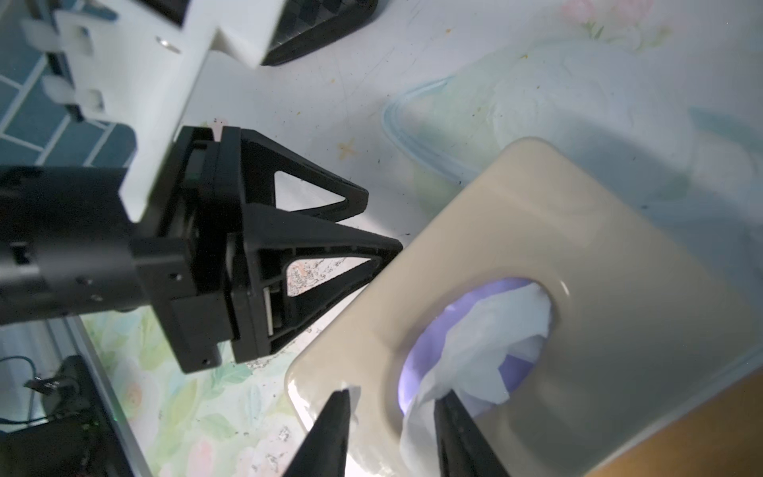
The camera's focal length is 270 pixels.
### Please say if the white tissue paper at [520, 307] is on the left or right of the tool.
Right

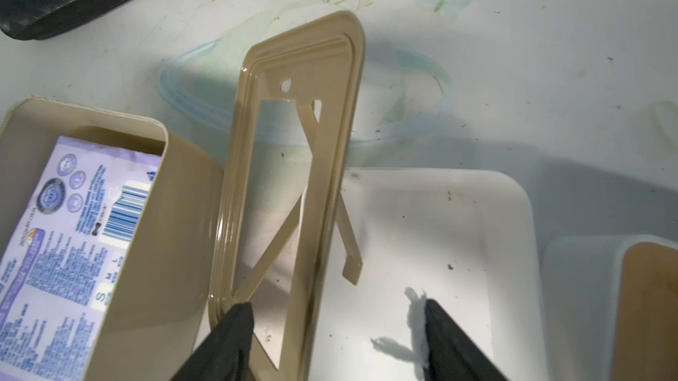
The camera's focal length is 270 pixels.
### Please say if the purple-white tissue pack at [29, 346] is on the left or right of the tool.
Left

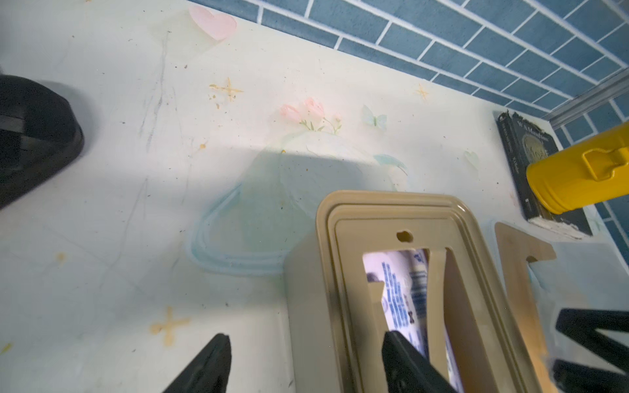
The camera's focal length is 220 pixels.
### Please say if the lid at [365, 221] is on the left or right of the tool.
Right

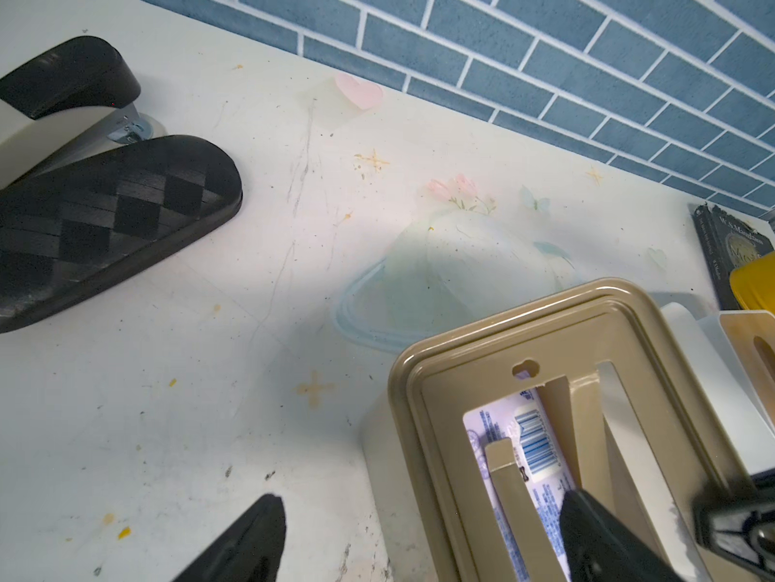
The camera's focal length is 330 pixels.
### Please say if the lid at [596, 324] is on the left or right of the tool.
Right

